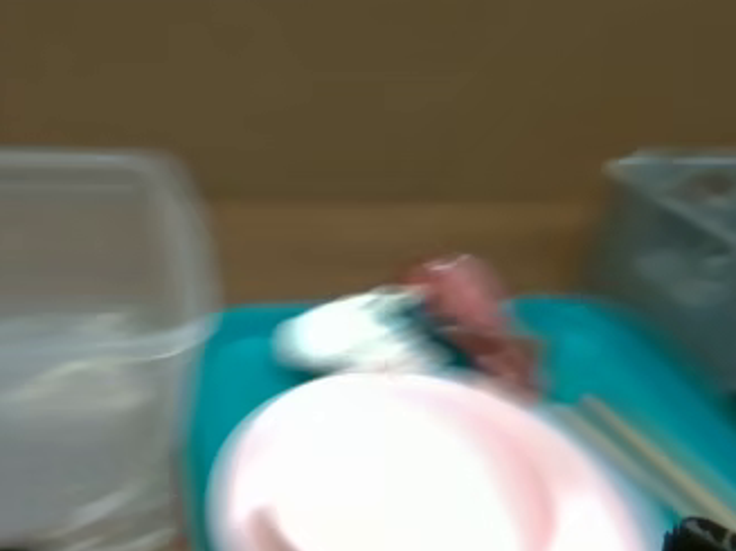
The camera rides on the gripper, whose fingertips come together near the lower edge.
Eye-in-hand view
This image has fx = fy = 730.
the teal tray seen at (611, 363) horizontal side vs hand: right
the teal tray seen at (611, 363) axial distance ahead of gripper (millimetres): 332
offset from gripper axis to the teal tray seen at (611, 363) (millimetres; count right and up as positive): (191, -179)
